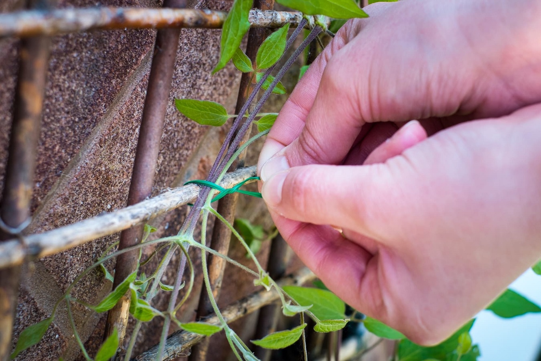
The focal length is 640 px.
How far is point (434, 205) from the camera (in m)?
0.213
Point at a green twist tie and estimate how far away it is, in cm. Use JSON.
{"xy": [228, 190], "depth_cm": 27.0}
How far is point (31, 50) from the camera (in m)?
0.196
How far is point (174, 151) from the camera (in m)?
0.323
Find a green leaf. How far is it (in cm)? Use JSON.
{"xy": [318, 301], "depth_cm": 33.7}
